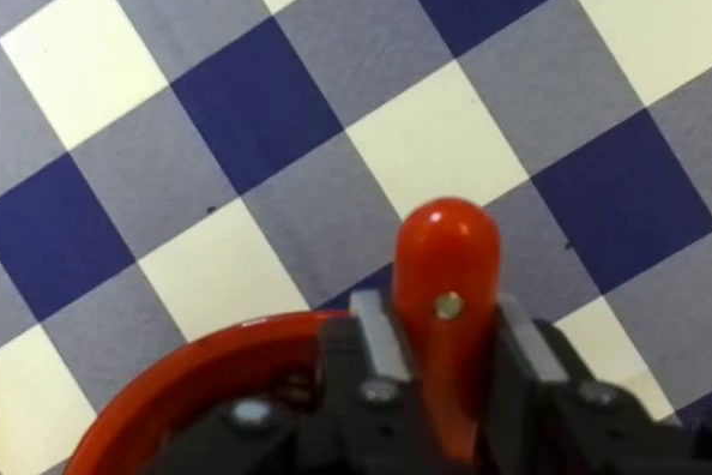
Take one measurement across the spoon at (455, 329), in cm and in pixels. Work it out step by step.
True size ≈ 1.6 cm
Endpoints: (401, 325), (493, 333)
Apparent size = √((493 - 401)² + (333 - 325)²) = 92 px
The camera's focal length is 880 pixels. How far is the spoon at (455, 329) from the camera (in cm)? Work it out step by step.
Depth = focal length · true size / apparent size = 880 · 1.6 / 92 = 15.3 cm
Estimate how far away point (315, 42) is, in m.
0.278
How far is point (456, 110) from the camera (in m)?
0.276
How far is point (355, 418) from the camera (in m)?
0.122
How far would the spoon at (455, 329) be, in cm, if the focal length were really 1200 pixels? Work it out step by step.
Depth = focal length · true size / apparent size = 1200 · 1.6 / 92 = 20.9 cm
